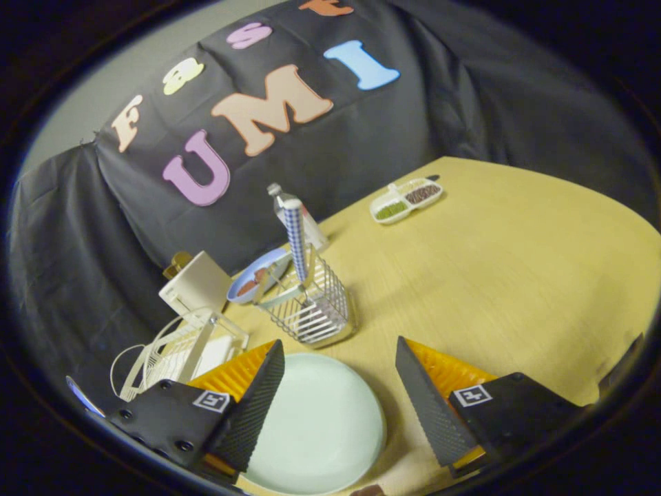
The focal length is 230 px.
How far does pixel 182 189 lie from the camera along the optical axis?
0.799 metres

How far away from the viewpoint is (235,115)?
65.5 centimetres

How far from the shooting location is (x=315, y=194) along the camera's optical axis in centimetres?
80.8

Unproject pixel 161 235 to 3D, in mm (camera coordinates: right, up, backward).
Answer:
(-830, 78, -876)

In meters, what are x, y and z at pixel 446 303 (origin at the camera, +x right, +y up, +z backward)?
(0.123, -0.067, -0.210)

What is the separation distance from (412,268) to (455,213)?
0.475ft

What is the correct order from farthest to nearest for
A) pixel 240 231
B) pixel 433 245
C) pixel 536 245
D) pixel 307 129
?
pixel 240 231
pixel 307 129
pixel 433 245
pixel 536 245

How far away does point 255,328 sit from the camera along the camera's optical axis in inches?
14.71

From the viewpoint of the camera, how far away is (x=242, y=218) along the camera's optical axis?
869 mm

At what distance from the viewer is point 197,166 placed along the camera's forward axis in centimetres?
75.9

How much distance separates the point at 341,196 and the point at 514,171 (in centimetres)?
58.5

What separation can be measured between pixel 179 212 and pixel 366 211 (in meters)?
0.829

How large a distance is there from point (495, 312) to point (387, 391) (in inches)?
5.24

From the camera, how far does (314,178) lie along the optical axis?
77.4 cm

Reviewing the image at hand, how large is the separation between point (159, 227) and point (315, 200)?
0.780 m

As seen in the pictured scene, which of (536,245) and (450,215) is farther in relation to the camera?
(450,215)

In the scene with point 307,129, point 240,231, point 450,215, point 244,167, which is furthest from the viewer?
point 240,231

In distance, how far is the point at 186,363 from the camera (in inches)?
8.30

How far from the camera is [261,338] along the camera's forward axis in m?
0.335

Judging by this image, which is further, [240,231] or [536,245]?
[240,231]

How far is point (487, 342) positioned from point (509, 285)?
7.7 centimetres

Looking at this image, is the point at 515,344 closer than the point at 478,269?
Yes

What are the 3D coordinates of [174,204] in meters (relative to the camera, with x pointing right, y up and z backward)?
(-0.706, 0.233, -0.824)
